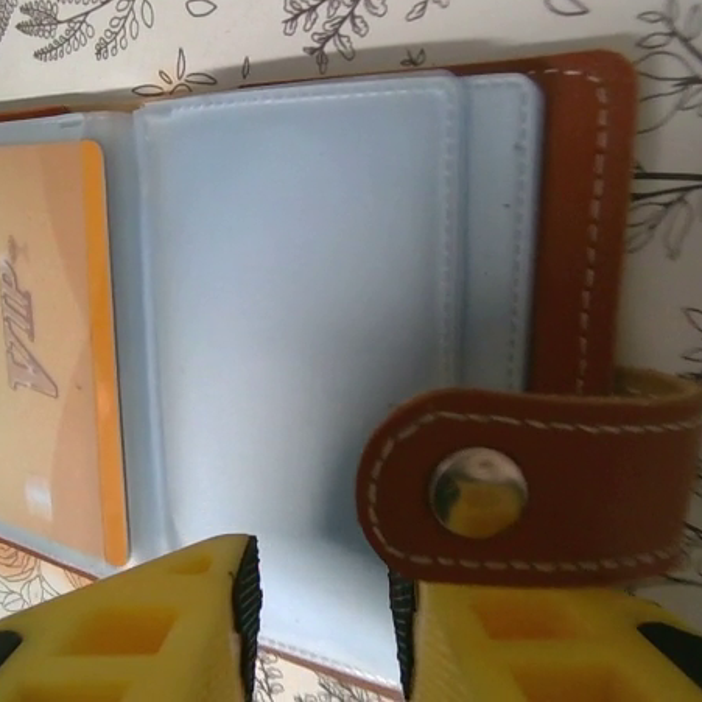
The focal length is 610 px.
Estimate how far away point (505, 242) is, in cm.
7.9
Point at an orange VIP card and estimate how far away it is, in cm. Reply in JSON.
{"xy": [25, 346], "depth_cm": 12.8}
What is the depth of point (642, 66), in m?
0.08
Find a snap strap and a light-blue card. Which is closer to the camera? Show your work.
Snap strap: at (500, 492), depth ≈ 6.1 cm
Light-blue card: at (299, 346), depth ≈ 9.5 cm
Comparison: 6.1 < 9.5
Closer to the camera: snap strap
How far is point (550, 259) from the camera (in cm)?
7.8
